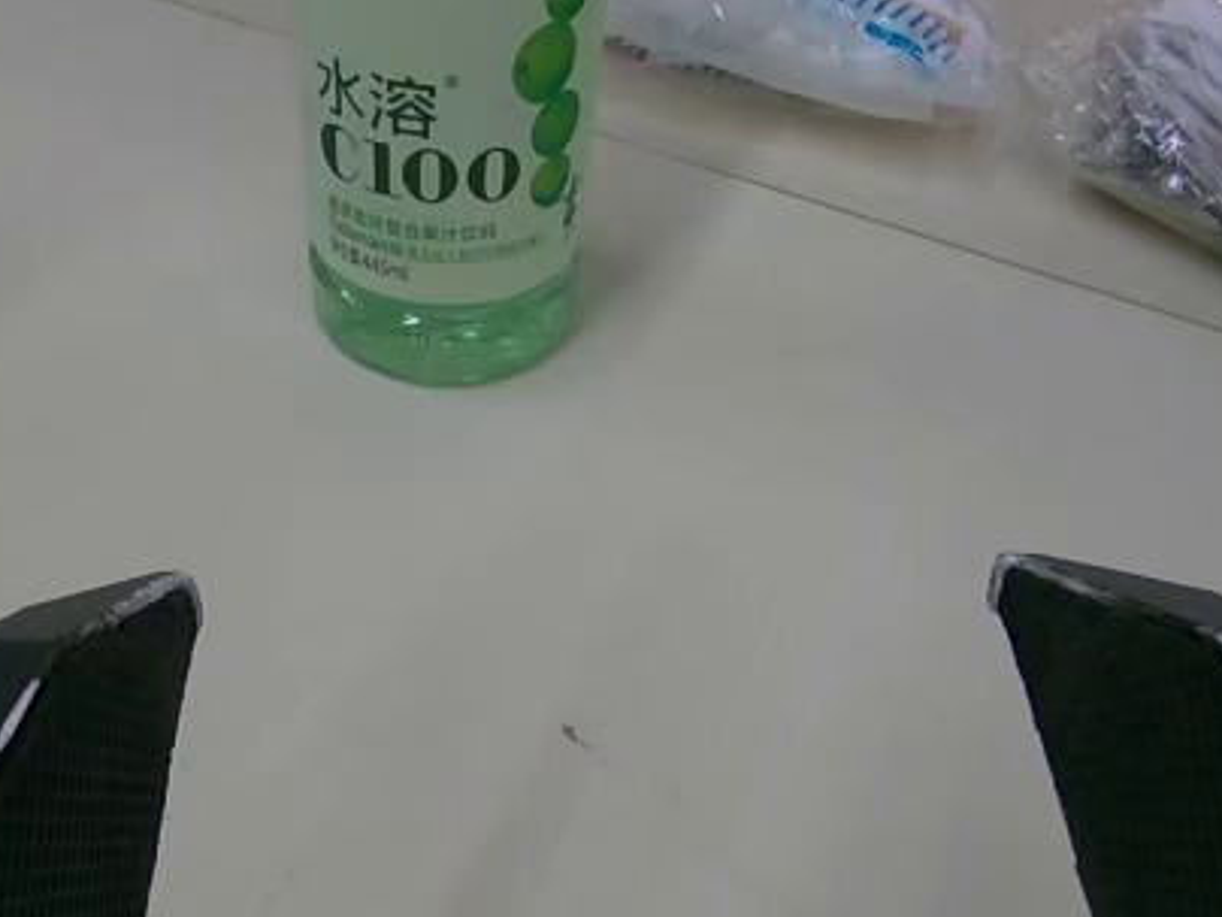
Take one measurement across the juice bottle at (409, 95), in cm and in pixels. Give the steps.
Real size ≈ 5.6 cm
Endpoints: (303, 95), (591, 95)
Apparent size = 591 − 303 = 288 px
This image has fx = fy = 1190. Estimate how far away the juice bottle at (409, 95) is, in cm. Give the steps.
Distance from the camera = focal length × real size / apparent size = 1190 × 5.6 / 288 = 23.1 cm
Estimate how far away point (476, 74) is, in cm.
21.2
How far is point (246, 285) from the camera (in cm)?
28.4
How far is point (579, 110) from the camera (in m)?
0.232
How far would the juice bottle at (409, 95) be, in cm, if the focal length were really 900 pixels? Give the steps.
Distance from the camera = focal length × real size / apparent size = 900 × 5.6 / 288 = 17.5 cm
